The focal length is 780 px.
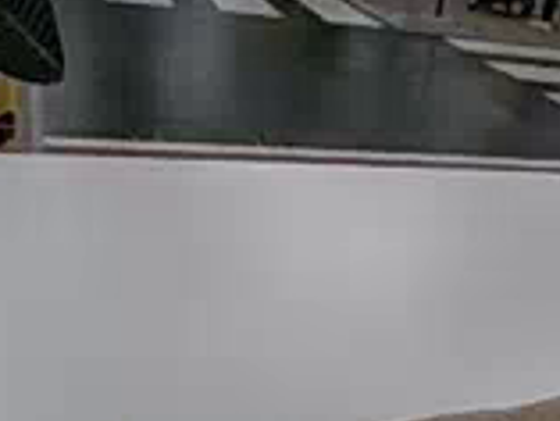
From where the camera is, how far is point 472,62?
5870mm

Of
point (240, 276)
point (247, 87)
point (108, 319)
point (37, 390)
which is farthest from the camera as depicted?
point (247, 87)

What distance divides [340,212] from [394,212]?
1.83 inches

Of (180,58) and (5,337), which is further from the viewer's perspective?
(180,58)

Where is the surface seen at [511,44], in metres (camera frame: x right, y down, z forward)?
(2.027, -1.441, 6.660)

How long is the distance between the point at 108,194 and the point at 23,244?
10.9 centimetres

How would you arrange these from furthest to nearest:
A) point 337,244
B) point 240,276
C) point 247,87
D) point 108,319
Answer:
point 247,87
point 337,244
point 240,276
point 108,319

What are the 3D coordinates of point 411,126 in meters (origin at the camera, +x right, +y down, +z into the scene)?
(0.694, -0.432, 4.011)

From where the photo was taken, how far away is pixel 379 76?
199.86 inches

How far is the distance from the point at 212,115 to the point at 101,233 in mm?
3287

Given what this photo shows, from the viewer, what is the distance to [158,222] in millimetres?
578

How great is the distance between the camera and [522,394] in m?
0.409

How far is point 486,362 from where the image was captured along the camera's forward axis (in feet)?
1.432

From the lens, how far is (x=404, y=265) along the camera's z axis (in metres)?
0.546

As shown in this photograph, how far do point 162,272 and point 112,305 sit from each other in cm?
5.1

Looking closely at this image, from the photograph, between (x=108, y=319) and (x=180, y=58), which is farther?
(x=180, y=58)

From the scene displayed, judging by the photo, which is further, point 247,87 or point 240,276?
point 247,87

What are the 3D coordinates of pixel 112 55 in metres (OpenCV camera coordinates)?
(-0.969, -0.905, 4.765)

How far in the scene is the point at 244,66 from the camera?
4902 mm

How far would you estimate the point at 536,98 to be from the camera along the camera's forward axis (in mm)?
5012

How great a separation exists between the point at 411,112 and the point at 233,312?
398.1cm

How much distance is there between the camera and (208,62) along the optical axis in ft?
15.930

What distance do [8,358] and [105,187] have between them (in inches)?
9.70
